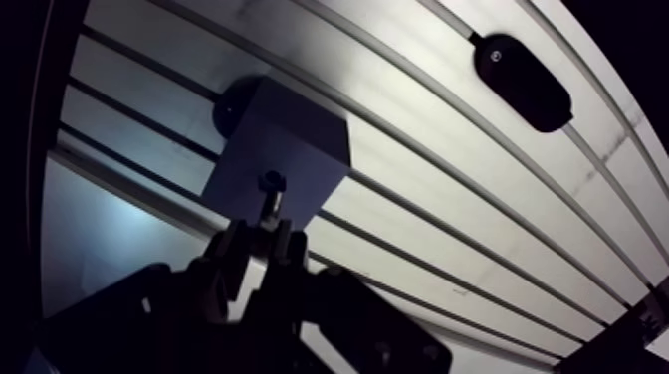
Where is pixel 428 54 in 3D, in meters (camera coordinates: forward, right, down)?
(0.262, 0.073, -0.106)

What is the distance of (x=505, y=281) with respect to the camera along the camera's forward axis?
406mm

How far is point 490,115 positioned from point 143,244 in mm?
350

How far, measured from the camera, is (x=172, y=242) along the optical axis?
1.165ft

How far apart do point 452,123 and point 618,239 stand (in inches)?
11.41

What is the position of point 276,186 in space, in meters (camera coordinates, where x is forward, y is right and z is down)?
(0.250, -0.036, -0.007)

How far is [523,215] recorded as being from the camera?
1.145 ft

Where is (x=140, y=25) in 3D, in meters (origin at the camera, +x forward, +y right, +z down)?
(0.245, -0.146, -0.132)

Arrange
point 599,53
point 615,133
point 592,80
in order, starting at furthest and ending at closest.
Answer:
point 615,133 → point 592,80 → point 599,53

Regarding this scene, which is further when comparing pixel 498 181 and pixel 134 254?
pixel 134 254

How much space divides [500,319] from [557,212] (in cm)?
18.0

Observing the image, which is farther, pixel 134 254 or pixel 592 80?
pixel 134 254

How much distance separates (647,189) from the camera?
1.075 feet

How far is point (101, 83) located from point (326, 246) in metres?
0.259

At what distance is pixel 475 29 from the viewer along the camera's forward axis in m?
0.249

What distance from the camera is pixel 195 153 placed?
0.312 m

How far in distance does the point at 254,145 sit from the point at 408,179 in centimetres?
15.0

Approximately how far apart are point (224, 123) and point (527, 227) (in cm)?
31.4

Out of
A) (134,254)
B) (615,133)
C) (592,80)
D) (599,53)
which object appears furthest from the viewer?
(134,254)

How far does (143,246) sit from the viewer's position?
36.0cm

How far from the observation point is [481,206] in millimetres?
342

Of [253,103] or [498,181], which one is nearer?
[253,103]

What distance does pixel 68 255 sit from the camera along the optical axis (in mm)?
371
